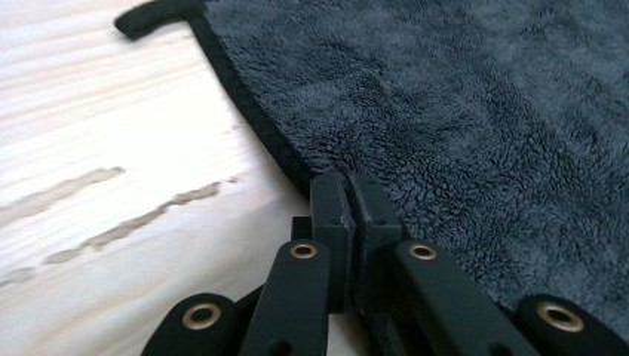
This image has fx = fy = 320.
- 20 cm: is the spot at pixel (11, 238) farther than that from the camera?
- No.
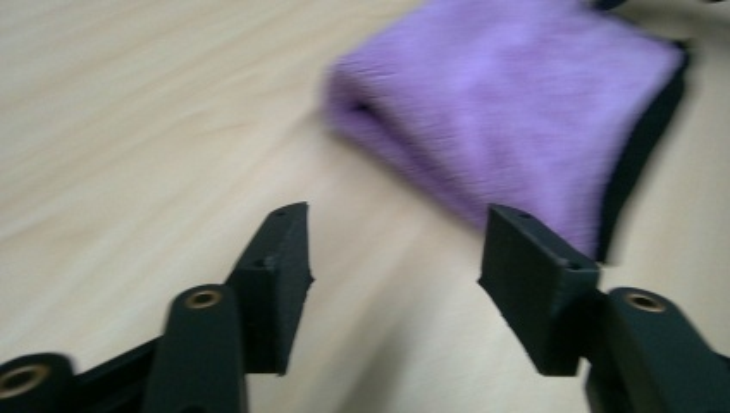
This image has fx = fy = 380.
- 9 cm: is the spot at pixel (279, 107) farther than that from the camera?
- Yes.
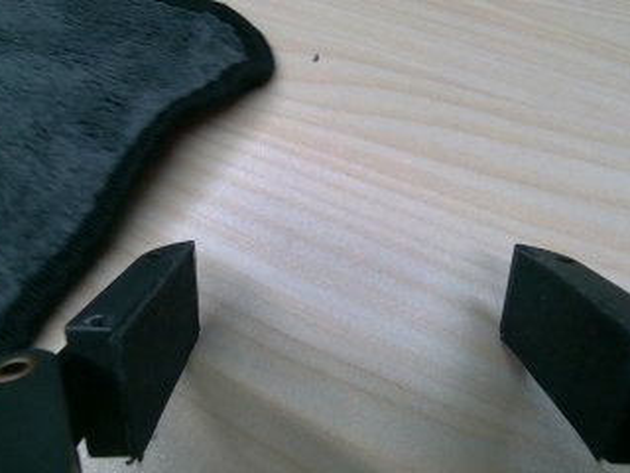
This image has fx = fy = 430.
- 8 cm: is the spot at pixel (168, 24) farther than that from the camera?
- Yes.
